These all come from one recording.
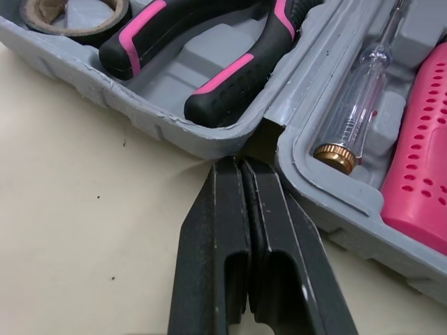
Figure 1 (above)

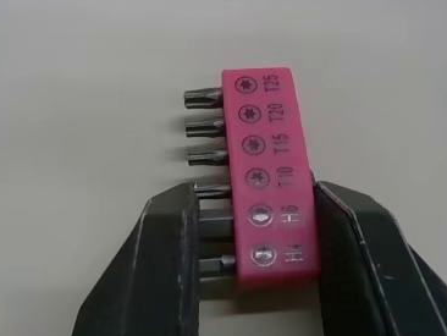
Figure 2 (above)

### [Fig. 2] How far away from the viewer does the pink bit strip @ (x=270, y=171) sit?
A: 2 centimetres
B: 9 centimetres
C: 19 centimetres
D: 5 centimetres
B

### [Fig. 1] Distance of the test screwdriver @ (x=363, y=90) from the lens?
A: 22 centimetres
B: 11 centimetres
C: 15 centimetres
B

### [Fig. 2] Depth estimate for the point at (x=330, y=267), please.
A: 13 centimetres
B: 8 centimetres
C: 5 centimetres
B

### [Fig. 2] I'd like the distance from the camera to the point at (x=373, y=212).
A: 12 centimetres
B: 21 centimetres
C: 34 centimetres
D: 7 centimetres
D

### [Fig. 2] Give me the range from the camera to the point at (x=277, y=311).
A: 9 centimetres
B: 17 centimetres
A

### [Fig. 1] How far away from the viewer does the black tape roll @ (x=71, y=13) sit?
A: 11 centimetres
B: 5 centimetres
A

